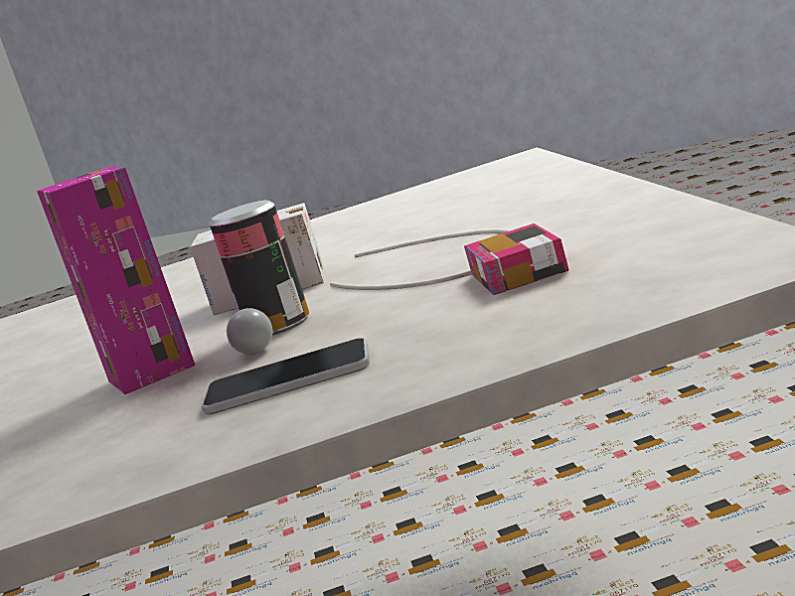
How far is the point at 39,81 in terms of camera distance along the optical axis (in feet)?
20.44

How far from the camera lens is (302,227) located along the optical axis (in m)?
1.25

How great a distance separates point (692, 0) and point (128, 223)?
364.7 centimetres

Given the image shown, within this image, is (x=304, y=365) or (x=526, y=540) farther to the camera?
(x=526, y=540)

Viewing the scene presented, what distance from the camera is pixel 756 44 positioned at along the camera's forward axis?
4216 mm

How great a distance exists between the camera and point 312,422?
33.40 inches

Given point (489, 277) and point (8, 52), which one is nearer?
point (489, 277)

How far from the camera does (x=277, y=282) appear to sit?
1.10 m

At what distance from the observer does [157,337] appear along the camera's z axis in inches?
42.26

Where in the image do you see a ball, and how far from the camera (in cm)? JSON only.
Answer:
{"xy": [249, 331], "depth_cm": 104.8}

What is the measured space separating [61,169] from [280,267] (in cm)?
562.1

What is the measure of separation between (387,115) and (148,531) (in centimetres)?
447.3

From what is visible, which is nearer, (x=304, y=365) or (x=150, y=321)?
(x=304, y=365)

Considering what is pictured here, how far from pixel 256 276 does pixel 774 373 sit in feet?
4.68

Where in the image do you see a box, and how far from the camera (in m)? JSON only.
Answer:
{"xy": [116, 277], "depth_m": 1.050}

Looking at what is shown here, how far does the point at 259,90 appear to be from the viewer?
17.970 feet

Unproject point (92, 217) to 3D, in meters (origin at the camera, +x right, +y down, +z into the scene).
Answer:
(-0.274, -0.073, 1.035)

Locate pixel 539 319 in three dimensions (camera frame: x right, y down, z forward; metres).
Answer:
(0.114, 0.017, 0.927)

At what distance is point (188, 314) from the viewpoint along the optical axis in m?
1.31
